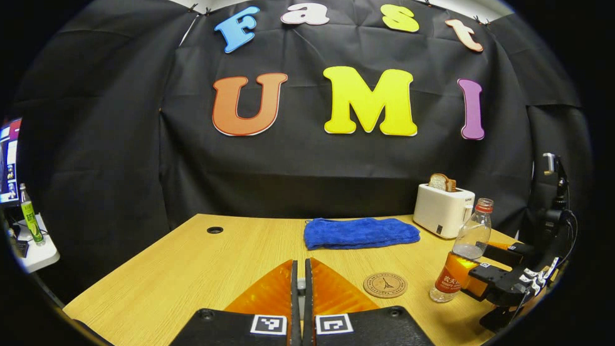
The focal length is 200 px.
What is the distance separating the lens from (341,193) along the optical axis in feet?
2.19

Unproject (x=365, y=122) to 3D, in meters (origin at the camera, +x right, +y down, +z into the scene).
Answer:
(0.198, -0.197, 0.648)

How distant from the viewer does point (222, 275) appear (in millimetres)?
331

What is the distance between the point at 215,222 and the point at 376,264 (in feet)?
1.74

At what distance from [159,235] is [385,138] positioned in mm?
1000

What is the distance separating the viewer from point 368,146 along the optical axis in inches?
25.62

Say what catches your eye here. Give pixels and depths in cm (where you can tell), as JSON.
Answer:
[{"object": "green bottle", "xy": [29, 222]}, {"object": "white toaster", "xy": [442, 209], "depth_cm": 47.5}, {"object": "round cork coaster", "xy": [385, 284], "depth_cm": 30.6}, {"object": "folded blue towel", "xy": [361, 232], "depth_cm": 50.6}]

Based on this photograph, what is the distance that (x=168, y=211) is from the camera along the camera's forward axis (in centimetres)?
69.9

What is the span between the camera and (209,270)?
1.117 ft

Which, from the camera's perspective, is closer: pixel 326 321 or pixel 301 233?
pixel 326 321

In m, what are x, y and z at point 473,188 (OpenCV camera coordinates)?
(0.700, 0.066, 0.625)

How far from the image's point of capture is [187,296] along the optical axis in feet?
0.79

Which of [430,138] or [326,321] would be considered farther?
[430,138]

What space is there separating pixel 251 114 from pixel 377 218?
625 millimetres

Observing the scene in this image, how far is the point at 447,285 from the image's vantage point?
0.680 feet

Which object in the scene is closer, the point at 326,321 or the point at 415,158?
the point at 326,321

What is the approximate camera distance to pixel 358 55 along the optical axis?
2.089ft

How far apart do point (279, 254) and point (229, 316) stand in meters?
0.42
